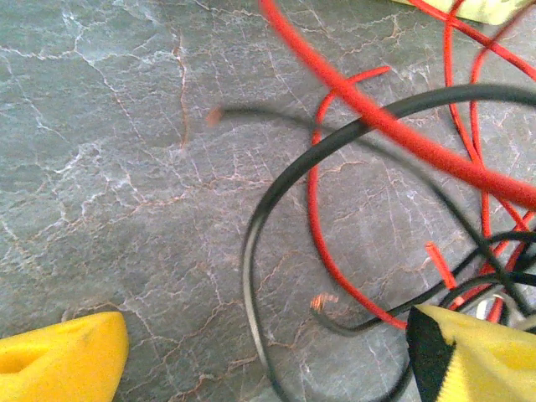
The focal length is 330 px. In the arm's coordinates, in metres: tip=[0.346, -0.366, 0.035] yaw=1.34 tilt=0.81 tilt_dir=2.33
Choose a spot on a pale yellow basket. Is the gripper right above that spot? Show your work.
Pale yellow basket: pixel (490, 16)
Spot straight below the gripper: (239, 315)
Offset right in the image ≈ 0.158 m
Offset up in the image ≈ 0.163 m
Image right, in the arm's axes = (cos(yaw), sin(yaw)) = (cos(1.34), sin(1.34)) = (0.229, 0.973)
Image up, in the arm's axes = (-sin(yaw), cos(yaw)) = (-0.973, 0.229)
Move = offset right × image right + offset up × image up = 0.158 × (0.229, 0.973) + 0.163 × (-0.973, 0.229) = (-0.122, 0.191) m
New position = tip + move = (0.346, -0.366) + (-0.122, 0.191) = (0.224, -0.175) m
Length of the move = √((-0.122)² + 0.191²) = 0.227 m
Lined up (within 0.02 m)? 0.227 ≥ 0.02, so no
